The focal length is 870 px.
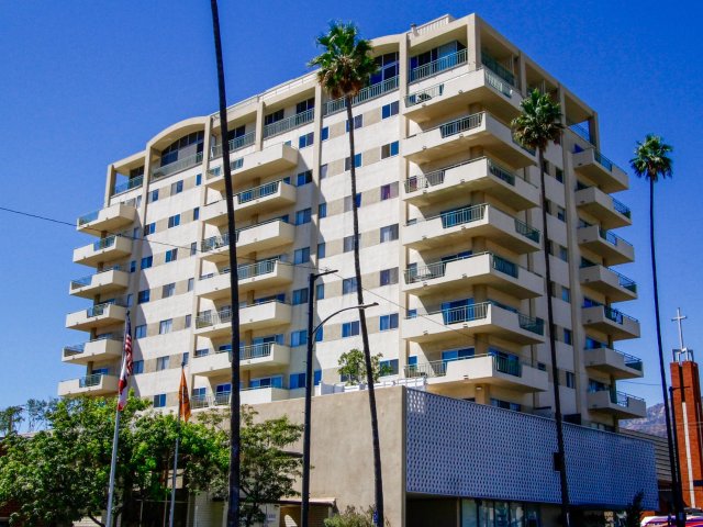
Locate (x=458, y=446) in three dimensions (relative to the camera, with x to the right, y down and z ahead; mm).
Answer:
(5661, 9667, 46062)

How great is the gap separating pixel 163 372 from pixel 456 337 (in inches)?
1172

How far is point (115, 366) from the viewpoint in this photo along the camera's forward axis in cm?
7938

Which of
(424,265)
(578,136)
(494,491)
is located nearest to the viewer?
(494,491)

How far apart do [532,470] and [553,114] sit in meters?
21.1

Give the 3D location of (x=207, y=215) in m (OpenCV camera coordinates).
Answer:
(-11.83, -3.91, 71.38)

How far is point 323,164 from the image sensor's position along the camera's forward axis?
66625 millimetres

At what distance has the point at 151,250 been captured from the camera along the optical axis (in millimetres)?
79438

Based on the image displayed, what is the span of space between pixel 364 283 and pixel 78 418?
24.2 m

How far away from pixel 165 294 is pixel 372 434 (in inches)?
1555

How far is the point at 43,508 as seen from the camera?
40031 mm

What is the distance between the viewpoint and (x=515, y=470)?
4984 cm

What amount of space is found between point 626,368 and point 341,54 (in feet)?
117

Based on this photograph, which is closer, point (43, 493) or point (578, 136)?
point (43, 493)

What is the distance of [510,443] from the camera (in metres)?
49.9

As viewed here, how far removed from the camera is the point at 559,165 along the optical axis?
6800 cm

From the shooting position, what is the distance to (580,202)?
2694 inches

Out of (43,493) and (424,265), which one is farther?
(424,265)

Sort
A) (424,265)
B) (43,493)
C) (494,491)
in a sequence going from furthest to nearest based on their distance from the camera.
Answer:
(424,265) → (494,491) → (43,493)

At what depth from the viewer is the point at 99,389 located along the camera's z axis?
250ft

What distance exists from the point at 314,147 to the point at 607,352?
1069 inches

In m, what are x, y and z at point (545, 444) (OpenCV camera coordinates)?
(11.70, 10.90, 52.59)
